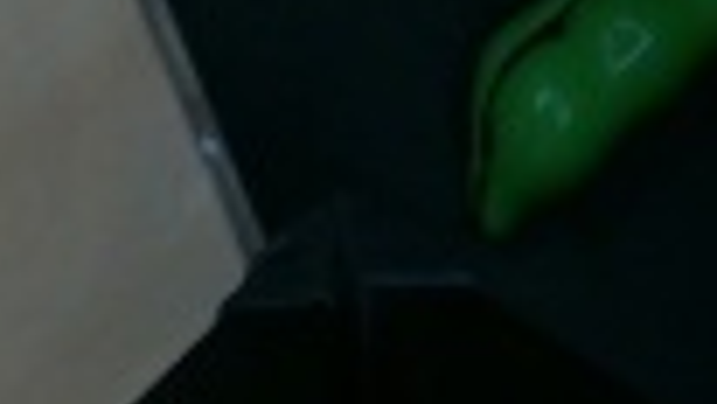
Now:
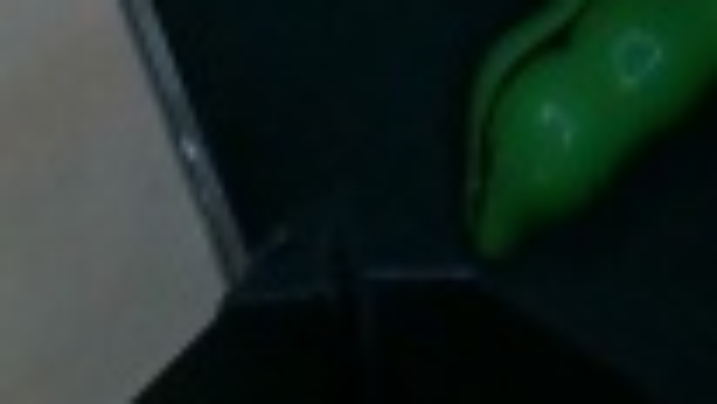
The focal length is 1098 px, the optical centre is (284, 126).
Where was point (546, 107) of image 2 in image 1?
[542, 93]
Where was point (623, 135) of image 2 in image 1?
[613, 117]
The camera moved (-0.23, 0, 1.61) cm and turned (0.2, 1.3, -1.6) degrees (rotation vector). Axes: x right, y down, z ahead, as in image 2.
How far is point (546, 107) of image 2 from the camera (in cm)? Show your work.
Same point in image 1: (542, 93)
Lens distortion: small, but non-square pixels can throw off triangulation
Estimated depth ~ 20.8 cm
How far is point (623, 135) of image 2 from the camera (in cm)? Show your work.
Same point in image 1: (613, 117)
Lens distortion: small
Without the rotation = (613, 117) rotated by (-0.2, -1.3, 1.6) degrees = (586, 130)
Shift in x = 586 - 623 = -37 px
Pixels from centre = 586 - 284 = 302 px
Depth = (focal length * move right - pixels from centre * move ahead) / shift = (1098 * (-0.23) - 302 * 1.61) / (-37) = (-252.54 - 486.22) / (-37) = -738.76 / (-37) = 20.0 cm
